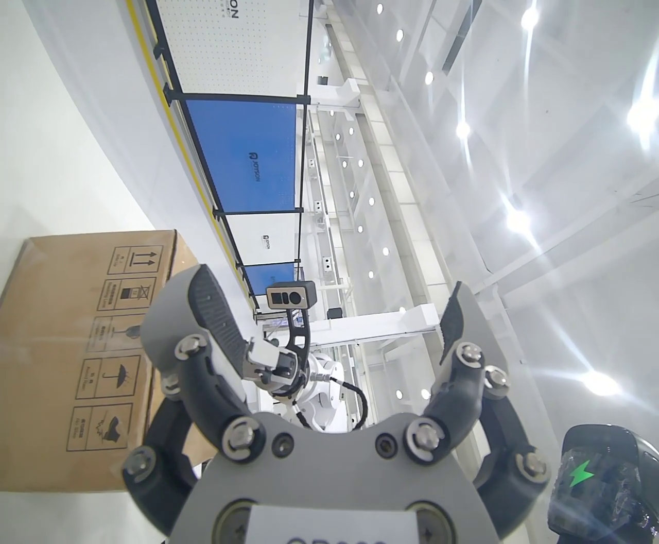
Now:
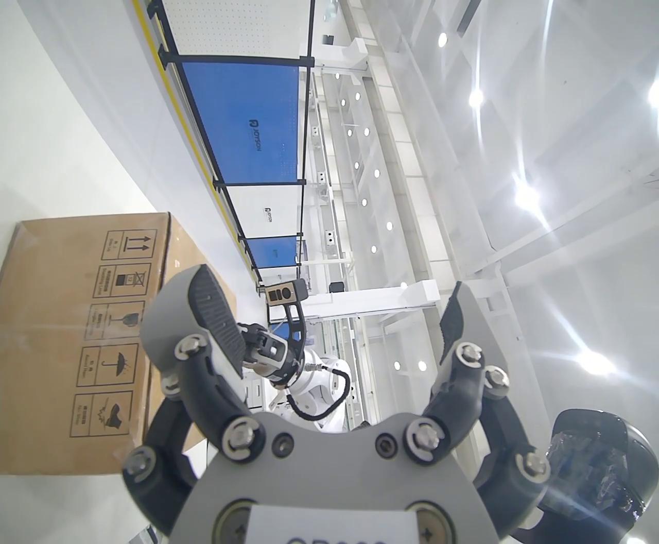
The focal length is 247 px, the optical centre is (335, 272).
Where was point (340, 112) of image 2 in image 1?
[334, 145]
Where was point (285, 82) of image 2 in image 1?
[283, 118]
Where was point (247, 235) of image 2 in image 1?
[245, 262]
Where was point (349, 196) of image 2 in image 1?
[345, 223]
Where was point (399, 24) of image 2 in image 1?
[388, 65]
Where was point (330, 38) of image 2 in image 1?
[325, 79]
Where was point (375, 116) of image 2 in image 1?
[368, 148]
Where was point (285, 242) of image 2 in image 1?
[283, 269]
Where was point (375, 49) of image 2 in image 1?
[366, 88]
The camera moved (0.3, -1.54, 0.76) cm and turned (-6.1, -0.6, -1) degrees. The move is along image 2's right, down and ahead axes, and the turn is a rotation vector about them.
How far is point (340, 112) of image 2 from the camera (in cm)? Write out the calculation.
Match in image 1: (334, 145)
Lens distortion: small
Corrected for the turn = (334, 145) rotated by (6.1, 0.6, 1) degrees = (339, 110)
Parallax in y = 110 − 112 = -2 px, too small to triangulate
Depth by eye ≈ 1019.1 cm
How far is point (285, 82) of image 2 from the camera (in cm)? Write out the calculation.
Match in image 1: (283, 118)
Lens distortion: too large to triangulate
Depth by eye ≈ 209.3 cm
